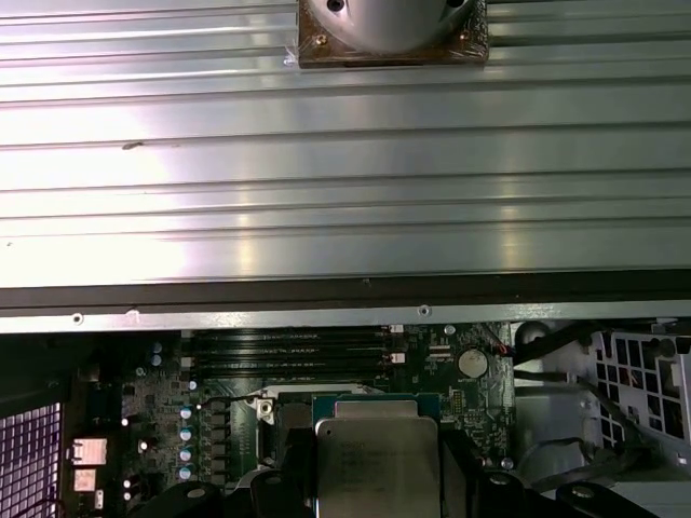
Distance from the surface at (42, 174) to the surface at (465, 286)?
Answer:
Roughly 36.9 cm.
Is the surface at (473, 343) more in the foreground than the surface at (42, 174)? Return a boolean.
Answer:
True
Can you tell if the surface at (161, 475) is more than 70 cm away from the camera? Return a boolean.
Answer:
False
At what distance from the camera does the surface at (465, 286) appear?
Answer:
Roughly 16.8 cm.
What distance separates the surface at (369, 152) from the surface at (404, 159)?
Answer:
Roughly 2.8 cm.
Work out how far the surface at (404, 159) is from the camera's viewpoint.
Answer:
Roughly 34.4 cm.
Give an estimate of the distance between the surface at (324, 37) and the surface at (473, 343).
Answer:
Roughly 27.2 cm.
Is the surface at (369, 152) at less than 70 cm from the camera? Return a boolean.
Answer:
True
